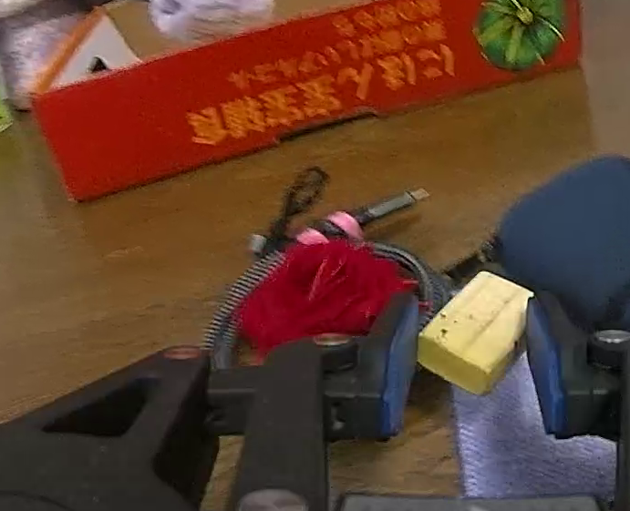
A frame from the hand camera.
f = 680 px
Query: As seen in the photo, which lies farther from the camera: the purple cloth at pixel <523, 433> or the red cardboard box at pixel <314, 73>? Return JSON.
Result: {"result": "red cardboard box"}
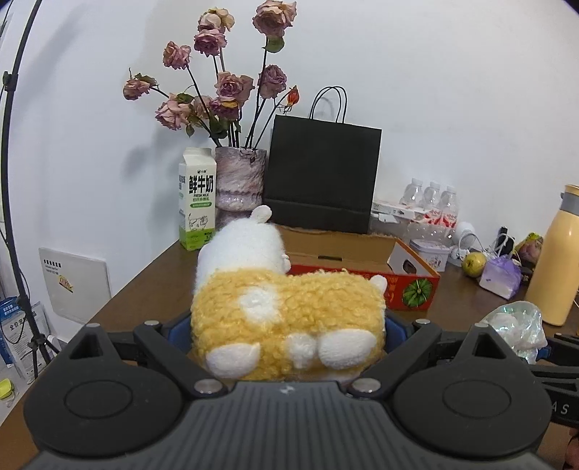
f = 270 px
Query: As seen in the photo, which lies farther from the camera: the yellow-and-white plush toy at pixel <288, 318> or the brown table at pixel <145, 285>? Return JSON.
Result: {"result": "brown table"}
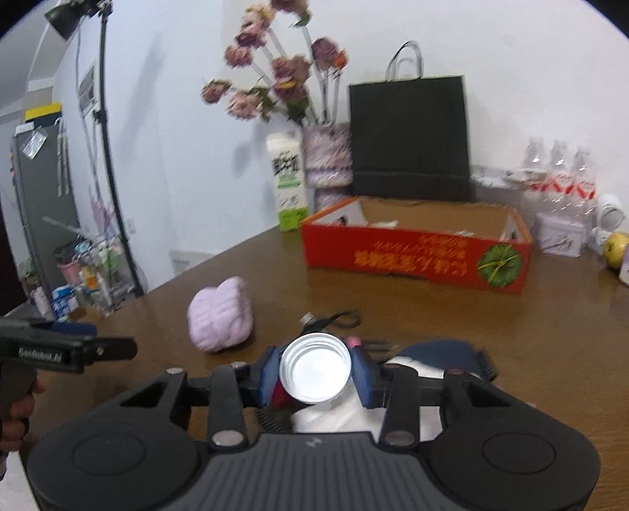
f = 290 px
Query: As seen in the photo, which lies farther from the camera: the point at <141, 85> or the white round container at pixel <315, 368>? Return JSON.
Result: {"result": "point at <141, 85>"}
